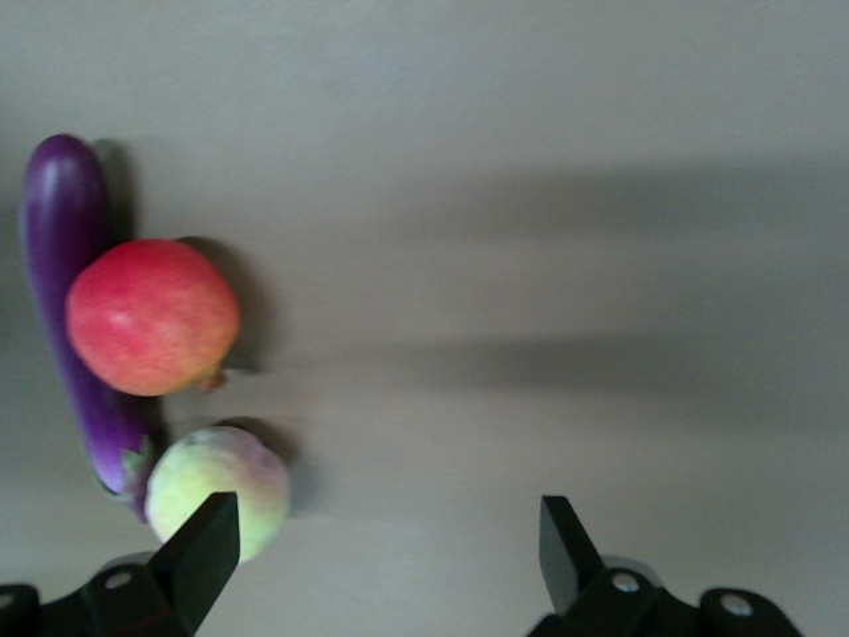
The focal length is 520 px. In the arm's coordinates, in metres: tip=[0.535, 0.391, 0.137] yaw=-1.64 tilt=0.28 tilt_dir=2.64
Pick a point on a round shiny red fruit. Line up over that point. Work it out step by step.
Round shiny red fruit: pixel (153, 316)
Going straight down, the gripper lands at: (434, 338)
Error right in the image ≈ -0.125 m
Error up in the image ≈ 0.032 m
Image right, in the arm's axes = (cos(yaw), sin(yaw)) = (cos(-1.64), sin(-1.64)) = (-0.069, -0.998)
Image up, in the arm's axes = (-sin(yaw), cos(yaw)) = (0.998, -0.069)
Move = error right × image right + error up × image up = -0.125 × (-0.069, -0.998) + 0.032 × (0.998, -0.069) = (0.041, 0.123) m
Target = tip + move = (0.535, 0.391) + (0.041, 0.123) = (0.576, 0.514) m
Length of the move = √(0.041² + 0.123²) = 0.130 m
Lined up to begin with (within 0.02 m)? 0.130 ≥ 0.02, so no
